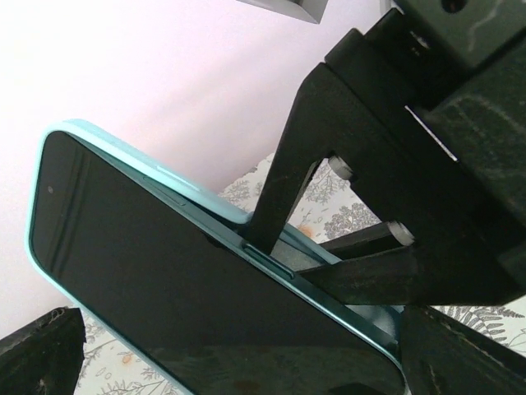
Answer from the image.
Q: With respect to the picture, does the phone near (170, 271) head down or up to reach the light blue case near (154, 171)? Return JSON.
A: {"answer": "up"}
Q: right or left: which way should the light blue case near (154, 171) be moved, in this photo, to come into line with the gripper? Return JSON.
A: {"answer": "right"}
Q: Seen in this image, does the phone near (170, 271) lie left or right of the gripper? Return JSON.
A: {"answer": "left"}
